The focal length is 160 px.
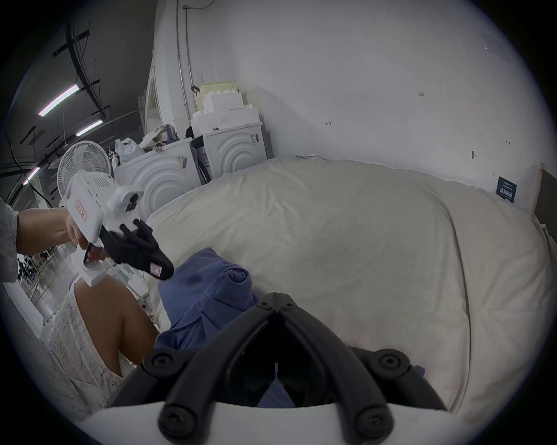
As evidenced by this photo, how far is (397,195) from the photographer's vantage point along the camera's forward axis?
1.486 feet

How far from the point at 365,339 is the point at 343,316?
49mm

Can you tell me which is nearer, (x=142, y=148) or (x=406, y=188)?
(x=406, y=188)

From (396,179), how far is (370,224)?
0.401 meters

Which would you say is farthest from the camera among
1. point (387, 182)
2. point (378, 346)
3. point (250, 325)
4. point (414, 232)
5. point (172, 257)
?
point (387, 182)

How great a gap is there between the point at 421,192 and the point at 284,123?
3.926 ft

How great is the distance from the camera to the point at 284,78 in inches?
39.33

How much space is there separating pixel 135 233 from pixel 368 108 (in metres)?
1.183

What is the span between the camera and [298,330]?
0.065m

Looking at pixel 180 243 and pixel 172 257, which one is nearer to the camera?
pixel 172 257

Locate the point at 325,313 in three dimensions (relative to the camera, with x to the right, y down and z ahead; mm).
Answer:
(69, 133, 211)

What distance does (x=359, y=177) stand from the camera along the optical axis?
0.645 metres

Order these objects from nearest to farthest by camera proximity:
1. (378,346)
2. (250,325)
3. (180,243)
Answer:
1. (250,325)
2. (378,346)
3. (180,243)

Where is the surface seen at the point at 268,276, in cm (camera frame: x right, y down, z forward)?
(-1.9, 9.9, 29.5)

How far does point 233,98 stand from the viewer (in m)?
1.072

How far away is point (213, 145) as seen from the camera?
3.423 feet

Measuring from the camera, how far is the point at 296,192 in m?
0.587

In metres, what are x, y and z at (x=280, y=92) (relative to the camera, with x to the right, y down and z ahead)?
(0.012, -1.095, 1.106)

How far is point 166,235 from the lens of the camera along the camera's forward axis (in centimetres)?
50.7

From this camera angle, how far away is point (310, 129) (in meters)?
1.122

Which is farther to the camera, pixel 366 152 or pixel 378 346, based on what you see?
pixel 366 152

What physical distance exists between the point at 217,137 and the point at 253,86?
760 mm

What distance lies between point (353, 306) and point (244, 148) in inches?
51.97
